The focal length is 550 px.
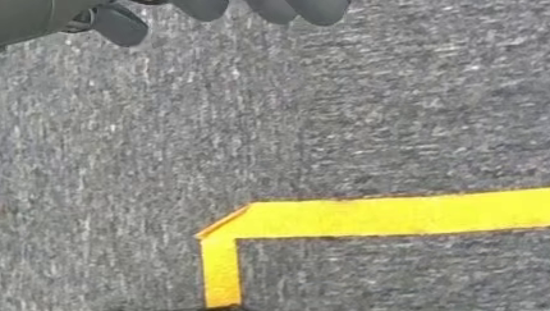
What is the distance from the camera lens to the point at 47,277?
57.6 centimetres

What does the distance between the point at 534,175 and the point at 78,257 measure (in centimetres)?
47.2

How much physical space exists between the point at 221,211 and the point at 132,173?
4.15 inches

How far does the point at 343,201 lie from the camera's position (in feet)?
1.869

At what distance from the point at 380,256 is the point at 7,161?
41.5 centimetres

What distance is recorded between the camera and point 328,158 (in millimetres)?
573

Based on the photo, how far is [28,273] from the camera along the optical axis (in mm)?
577

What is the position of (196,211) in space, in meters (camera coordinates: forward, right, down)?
(0.576, -0.083, 0.059)

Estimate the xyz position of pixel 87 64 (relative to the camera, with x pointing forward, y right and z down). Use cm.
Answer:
(59.2, -20.8, -10.1)

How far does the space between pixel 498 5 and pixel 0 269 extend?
59.6 centimetres

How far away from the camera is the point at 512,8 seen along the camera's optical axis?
57.9cm

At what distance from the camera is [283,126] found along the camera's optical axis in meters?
0.578

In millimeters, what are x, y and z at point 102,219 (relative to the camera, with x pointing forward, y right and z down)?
(579, -185, 69)

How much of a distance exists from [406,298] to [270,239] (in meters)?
0.144

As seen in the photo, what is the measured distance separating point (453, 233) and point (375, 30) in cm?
21.9

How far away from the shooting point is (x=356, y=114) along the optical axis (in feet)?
1.885

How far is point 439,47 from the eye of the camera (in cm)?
57.6

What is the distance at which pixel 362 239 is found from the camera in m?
0.566
